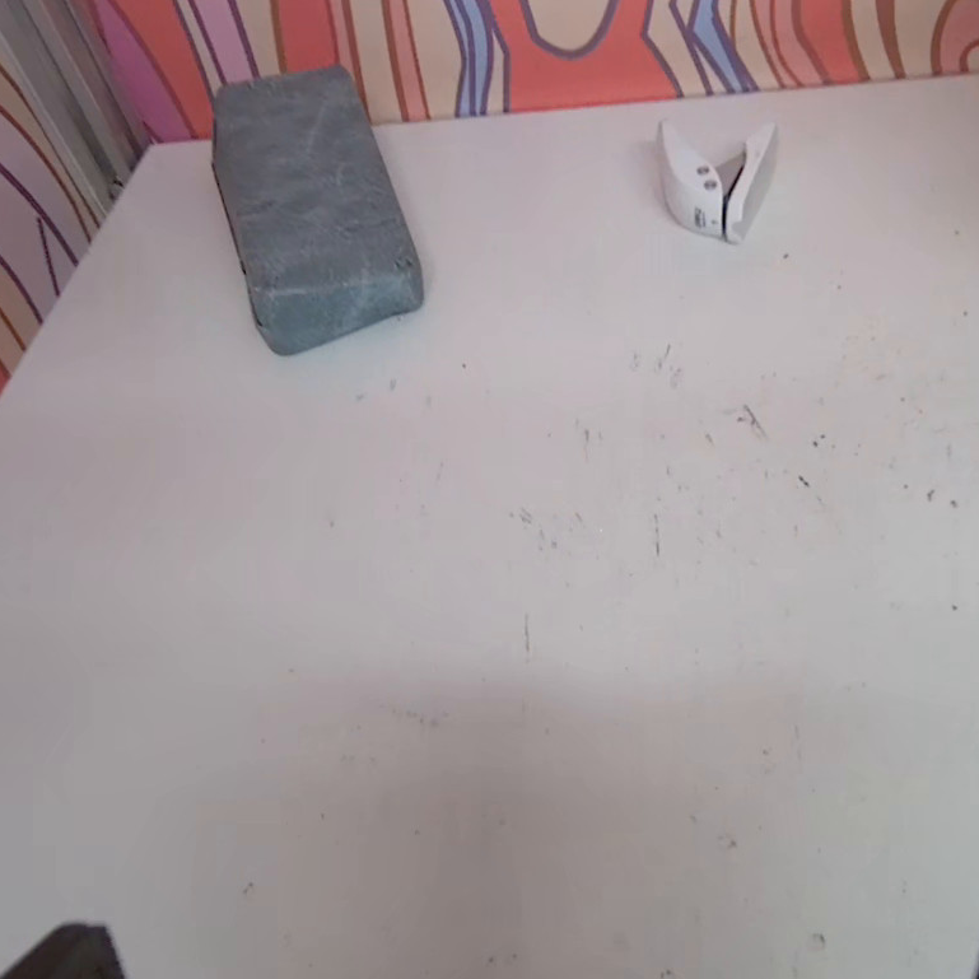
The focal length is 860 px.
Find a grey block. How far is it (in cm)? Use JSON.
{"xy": [318, 208], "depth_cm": 35.8}
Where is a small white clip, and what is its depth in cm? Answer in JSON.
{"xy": [716, 181], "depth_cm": 34.9}
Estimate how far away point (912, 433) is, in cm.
28.9
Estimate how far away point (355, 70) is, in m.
0.464
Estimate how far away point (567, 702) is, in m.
0.246
